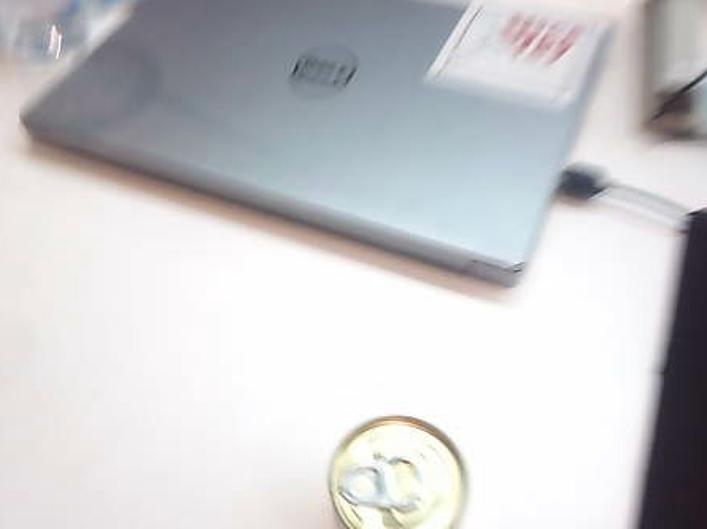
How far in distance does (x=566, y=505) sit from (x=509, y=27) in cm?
32.3

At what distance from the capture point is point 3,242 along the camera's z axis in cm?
41.6

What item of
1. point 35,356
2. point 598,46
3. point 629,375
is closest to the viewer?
point 629,375

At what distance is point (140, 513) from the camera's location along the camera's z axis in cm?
30.7

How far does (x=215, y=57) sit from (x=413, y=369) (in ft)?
0.87

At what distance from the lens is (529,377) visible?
341 mm

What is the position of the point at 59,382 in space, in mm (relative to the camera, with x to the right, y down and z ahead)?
(-145, 58, 352)

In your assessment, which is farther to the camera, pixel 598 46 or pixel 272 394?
pixel 598 46

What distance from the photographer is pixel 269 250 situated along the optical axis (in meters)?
0.40

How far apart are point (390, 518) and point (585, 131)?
28.9cm

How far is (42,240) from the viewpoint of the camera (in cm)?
41.5

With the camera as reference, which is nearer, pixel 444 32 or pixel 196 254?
pixel 196 254

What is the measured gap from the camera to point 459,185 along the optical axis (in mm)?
398

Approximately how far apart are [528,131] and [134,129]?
9.26 inches

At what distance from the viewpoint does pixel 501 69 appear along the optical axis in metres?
0.46

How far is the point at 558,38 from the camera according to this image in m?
0.48

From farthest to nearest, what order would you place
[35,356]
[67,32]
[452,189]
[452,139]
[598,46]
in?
[67,32] > [598,46] > [452,139] > [452,189] > [35,356]

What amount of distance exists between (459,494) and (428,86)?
27.1 cm

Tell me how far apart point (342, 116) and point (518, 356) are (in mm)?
184

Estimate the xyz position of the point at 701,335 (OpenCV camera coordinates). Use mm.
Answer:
(167, 34, 349)

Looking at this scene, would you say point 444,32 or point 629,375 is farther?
point 444,32

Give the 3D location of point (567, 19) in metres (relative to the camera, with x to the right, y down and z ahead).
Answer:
(0.144, -0.163, 0.497)

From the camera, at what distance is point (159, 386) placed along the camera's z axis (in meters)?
0.35
